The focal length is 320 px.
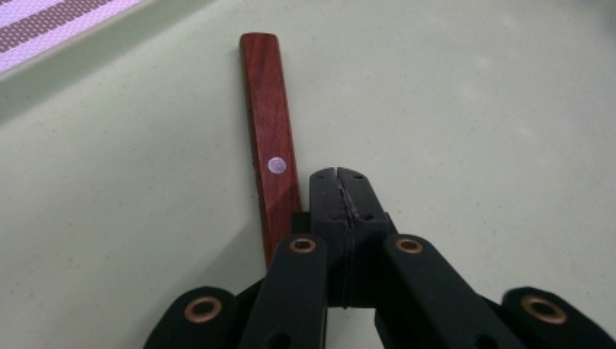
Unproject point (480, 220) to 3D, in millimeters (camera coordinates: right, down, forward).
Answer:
(69, 18, 126)

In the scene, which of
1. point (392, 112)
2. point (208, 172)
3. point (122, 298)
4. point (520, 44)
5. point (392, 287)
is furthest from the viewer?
point (520, 44)

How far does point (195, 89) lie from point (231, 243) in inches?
2.51

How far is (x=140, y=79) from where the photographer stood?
0.122 m

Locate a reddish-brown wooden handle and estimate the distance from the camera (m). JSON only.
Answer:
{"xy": [270, 153], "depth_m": 0.115}

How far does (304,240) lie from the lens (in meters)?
0.072

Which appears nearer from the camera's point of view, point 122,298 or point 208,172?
point 122,298

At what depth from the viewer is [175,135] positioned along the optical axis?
116 millimetres

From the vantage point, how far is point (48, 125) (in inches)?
4.26

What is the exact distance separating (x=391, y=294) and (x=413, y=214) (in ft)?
0.202

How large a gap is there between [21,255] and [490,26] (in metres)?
0.236

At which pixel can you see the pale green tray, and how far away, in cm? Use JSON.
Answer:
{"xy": [472, 109], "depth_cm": 15.0}

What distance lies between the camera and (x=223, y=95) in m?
0.127

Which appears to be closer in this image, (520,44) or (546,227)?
(546,227)

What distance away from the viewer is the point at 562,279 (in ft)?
0.401

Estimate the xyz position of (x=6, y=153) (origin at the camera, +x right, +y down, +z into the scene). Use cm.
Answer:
(-9.8, -0.7, 10.2)

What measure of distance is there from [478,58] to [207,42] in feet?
0.454

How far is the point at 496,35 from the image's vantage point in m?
0.178

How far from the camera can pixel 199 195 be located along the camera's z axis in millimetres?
109
